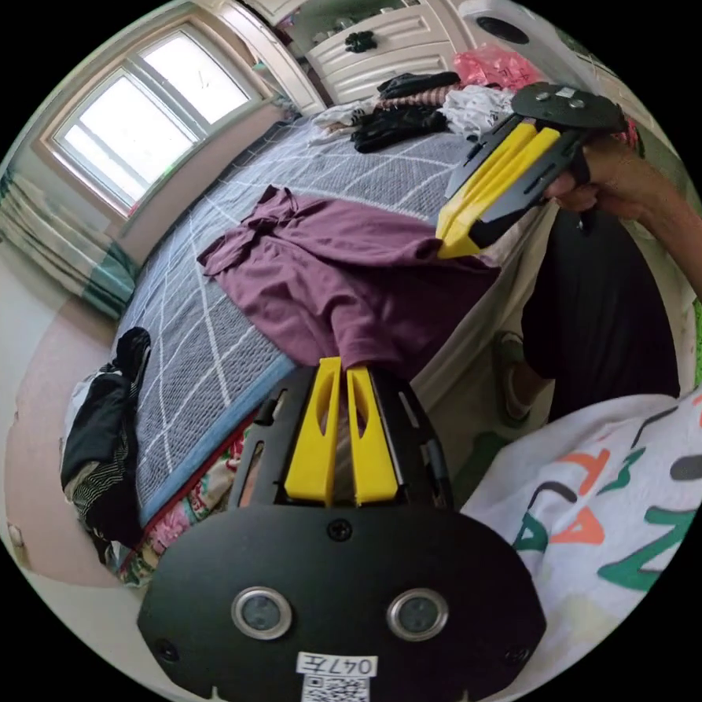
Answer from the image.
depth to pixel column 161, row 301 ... 0.601 metres
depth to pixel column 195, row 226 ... 0.887 metres
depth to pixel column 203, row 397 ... 0.284 metres
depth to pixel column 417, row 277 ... 0.228 metres
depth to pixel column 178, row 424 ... 0.292 metres
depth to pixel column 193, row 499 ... 0.232 metres
